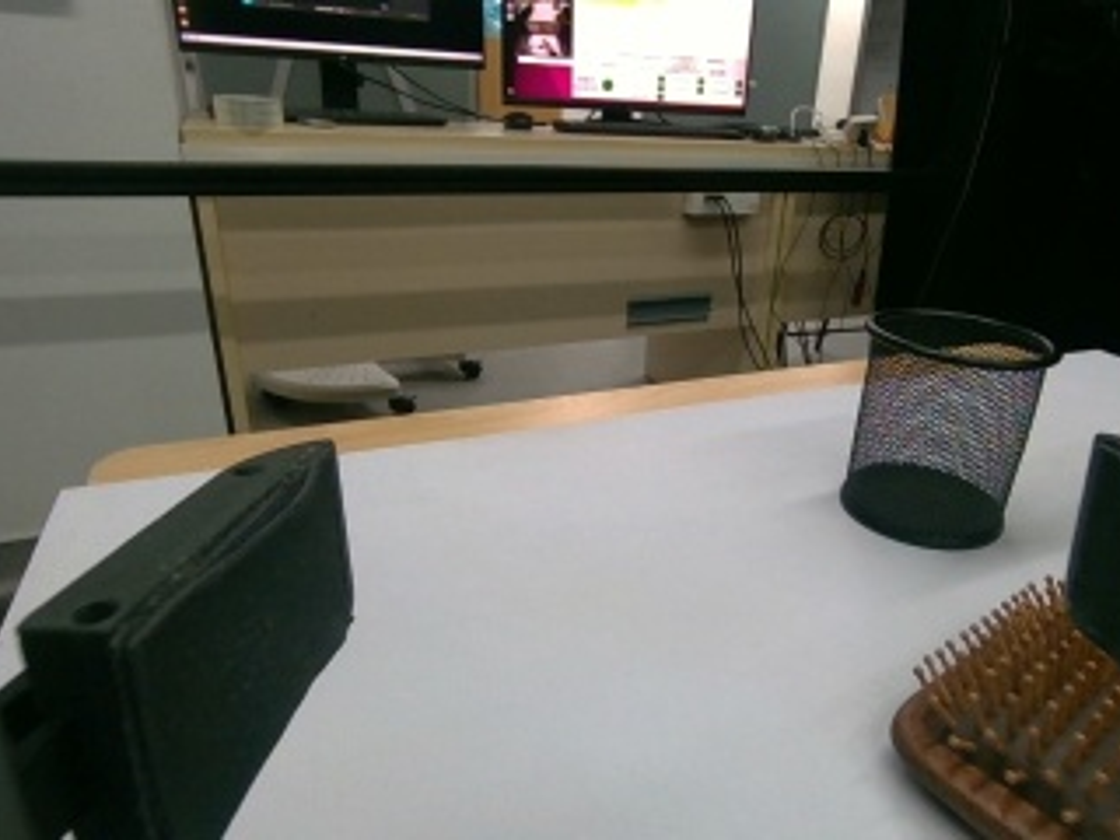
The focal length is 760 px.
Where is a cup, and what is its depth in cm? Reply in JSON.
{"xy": [953, 379], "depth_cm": 33.7}
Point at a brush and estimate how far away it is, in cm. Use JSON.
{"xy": [1037, 740], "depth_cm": 21.8}
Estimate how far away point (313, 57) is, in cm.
157.7
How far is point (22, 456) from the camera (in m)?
1.245
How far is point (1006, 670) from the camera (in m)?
0.243
